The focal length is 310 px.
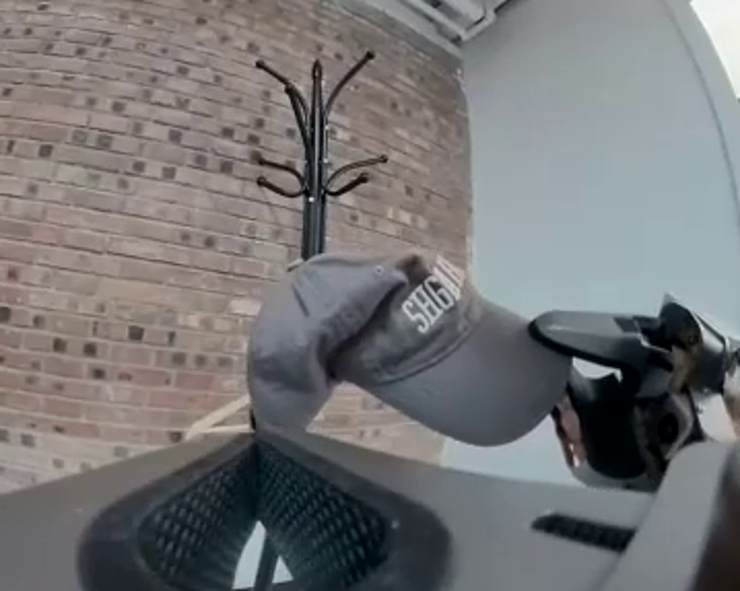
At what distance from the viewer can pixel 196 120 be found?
77.1 cm

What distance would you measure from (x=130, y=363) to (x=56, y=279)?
32.3cm

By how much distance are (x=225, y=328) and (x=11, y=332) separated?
635mm

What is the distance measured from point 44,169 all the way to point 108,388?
0.668m

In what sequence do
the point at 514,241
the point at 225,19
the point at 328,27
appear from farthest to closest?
the point at 514,241 → the point at 328,27 → the point at 225,19

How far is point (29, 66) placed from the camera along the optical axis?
409 millimetres

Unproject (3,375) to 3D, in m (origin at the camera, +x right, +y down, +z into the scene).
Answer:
(-0.946, 0.250, 0.441)

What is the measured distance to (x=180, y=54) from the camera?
71.7 cm

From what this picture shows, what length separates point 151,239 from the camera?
70.8cm

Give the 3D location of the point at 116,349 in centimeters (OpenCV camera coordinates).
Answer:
(-67.6, 16.3, 65.5)

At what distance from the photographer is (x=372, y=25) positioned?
4.037ft

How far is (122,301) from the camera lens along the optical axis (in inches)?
26.12

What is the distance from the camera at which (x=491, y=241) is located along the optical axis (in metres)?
1.513

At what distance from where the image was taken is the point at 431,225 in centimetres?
140.4

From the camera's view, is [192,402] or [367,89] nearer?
[192,402]

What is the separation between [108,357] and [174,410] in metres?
0.255

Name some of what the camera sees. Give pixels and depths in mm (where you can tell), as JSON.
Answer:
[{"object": "stand", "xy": [312, 141], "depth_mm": 702}, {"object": "cap", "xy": [400, 349]}]

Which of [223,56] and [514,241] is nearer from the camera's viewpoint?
[223,56]
